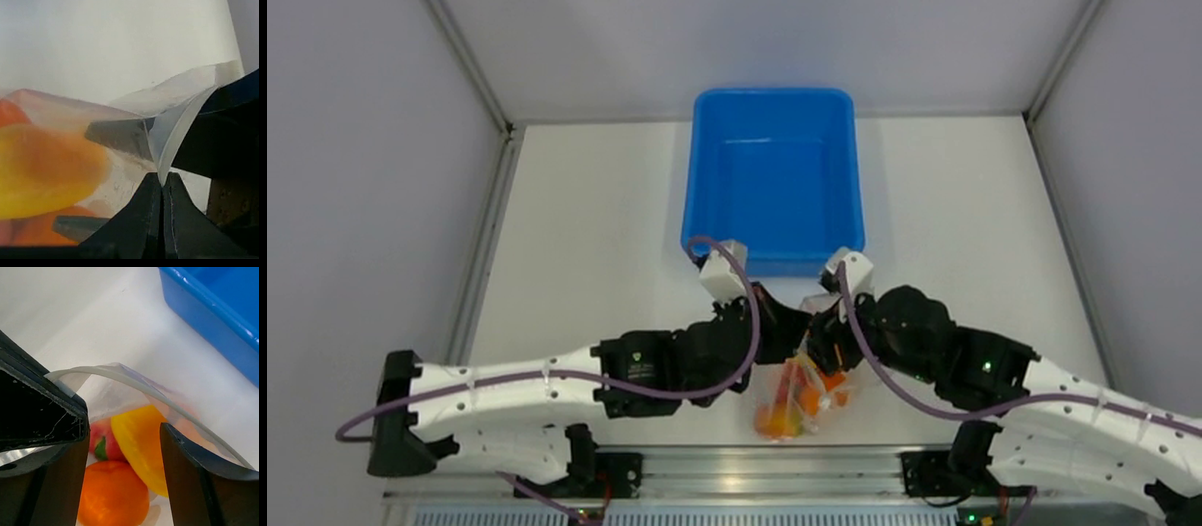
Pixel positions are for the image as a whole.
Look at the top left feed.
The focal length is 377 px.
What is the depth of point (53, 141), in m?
0.266
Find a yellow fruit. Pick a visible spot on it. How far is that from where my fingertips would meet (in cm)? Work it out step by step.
Where the fingertips would meet: at (162, 183), depth ≈ 14.9 cm
Yellow fruit: at (25, 171), depth ≈ 25.4 cm
Ahead = object depth - fingertip depth = 25.4 - 14.9 = 10.5 cm
Right of the fingertips ≈ -9.2 cm
Down from the fingertips ≈ 0.6 cm
Straight-line distance = √(ahead² + right² + down²) = √(10.5² + (-9.2)² + 0.6²) = 14.0 cm
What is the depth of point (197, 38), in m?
0.608
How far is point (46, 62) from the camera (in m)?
0.410
